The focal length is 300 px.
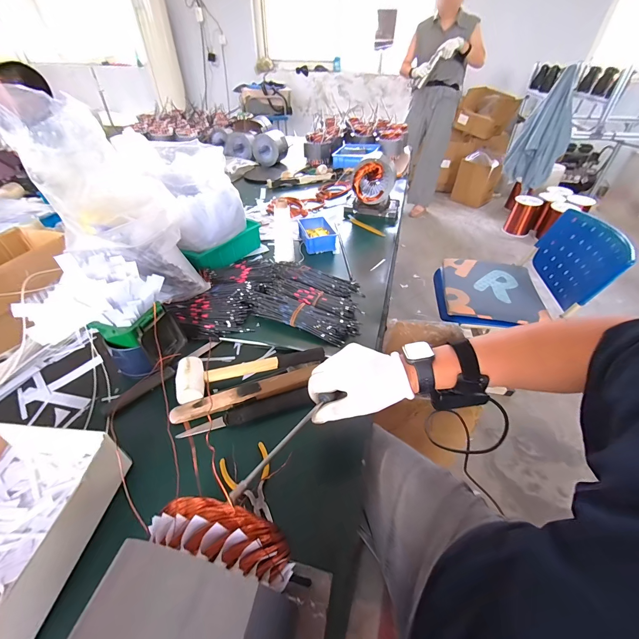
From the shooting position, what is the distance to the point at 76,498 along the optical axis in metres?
0.346

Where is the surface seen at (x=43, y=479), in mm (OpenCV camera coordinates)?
(-364, 211, 402)

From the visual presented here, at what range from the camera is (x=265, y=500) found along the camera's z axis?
40.4cm

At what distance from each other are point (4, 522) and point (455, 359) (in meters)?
0.569

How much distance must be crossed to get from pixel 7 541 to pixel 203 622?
0.331m

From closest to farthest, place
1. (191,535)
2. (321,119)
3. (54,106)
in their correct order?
(191,535), (54,106), (321,119)

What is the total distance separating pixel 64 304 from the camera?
0.467 metres

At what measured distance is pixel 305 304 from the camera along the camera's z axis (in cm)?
67.0

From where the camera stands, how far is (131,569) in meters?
0.205

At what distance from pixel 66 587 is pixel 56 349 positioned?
17.63 inches

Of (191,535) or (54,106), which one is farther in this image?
(54,106)

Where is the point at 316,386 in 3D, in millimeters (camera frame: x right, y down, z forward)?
(-4, 87, 394)

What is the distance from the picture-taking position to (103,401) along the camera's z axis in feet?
1.725

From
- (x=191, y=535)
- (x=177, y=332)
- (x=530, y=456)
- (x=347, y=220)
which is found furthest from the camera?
(x=530, y=456)

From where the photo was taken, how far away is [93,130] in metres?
0.769

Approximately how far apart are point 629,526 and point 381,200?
1085 millimetres

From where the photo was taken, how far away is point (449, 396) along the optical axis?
41.3 cm

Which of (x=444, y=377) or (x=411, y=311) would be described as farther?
(x=411, y=311)

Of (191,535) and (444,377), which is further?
(444,377)

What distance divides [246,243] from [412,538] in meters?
0.806

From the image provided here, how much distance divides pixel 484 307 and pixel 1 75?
227.9cm

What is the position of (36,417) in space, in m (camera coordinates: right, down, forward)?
(-0.460, 0.160, 0.495)

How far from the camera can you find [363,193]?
3.665 ft
